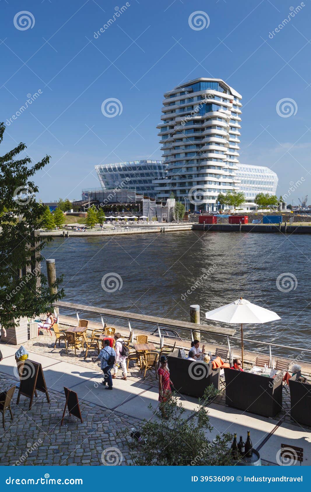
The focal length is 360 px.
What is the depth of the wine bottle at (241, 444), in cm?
555.9
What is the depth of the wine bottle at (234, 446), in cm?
542.6
